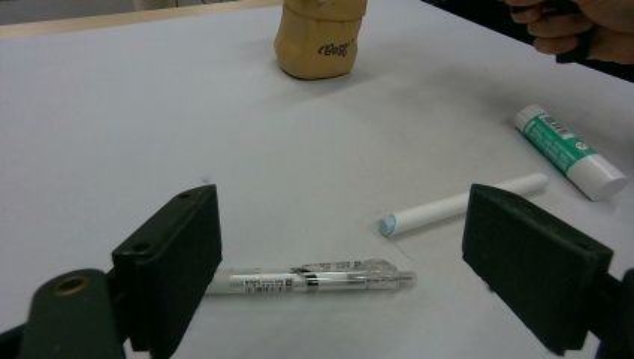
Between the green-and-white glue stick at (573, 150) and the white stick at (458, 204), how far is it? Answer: ~0.124 m.
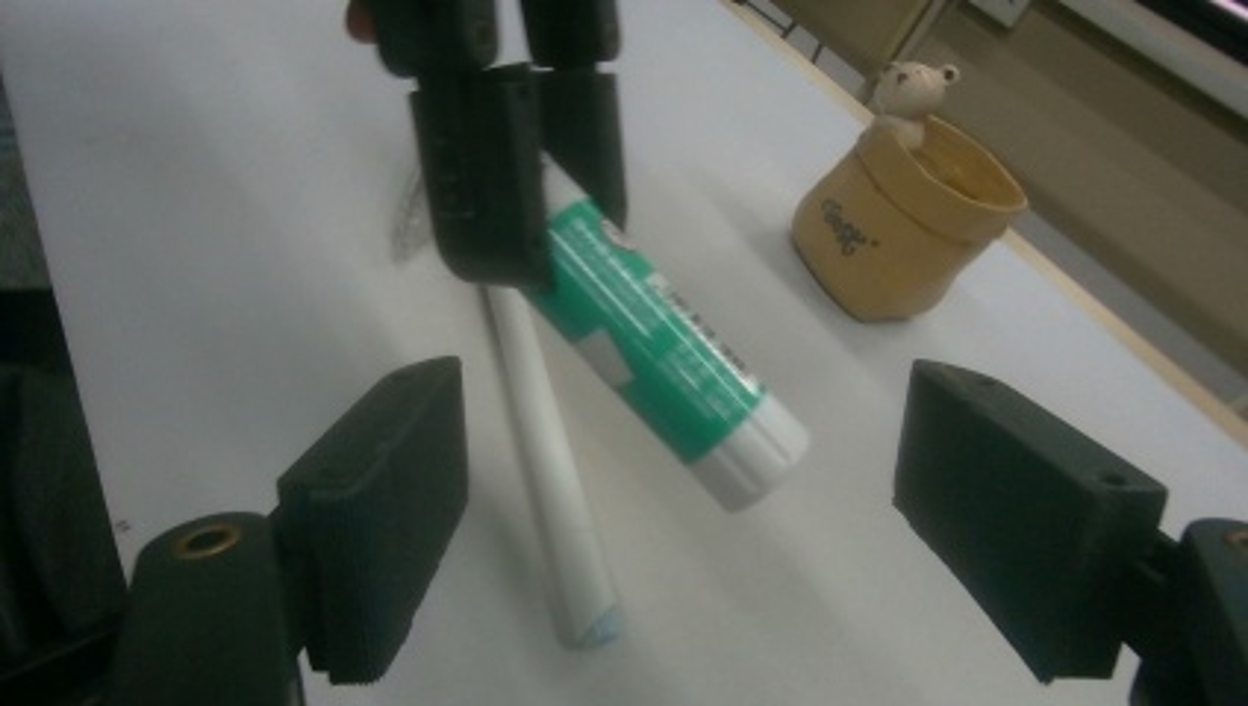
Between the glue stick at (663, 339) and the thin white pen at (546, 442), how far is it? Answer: ~0.081 m.
